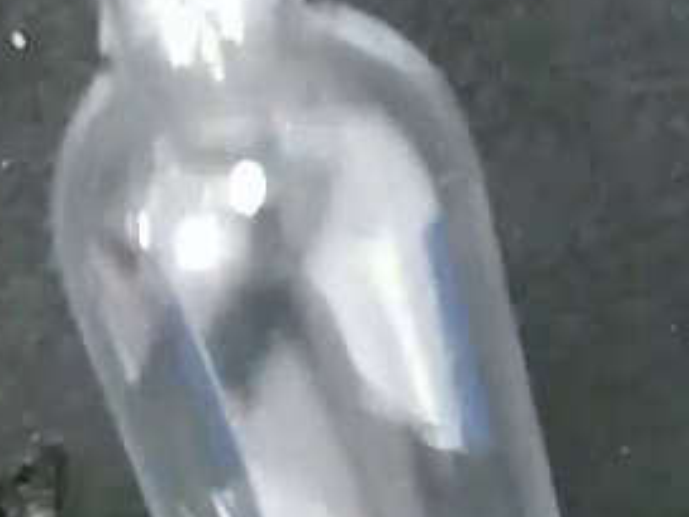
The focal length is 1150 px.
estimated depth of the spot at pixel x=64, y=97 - 13.0 centimetres
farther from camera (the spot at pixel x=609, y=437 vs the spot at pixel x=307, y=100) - the spot at pixel x=609, y=437
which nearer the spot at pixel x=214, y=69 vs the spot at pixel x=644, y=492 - the spot at pixel x=214, y=69
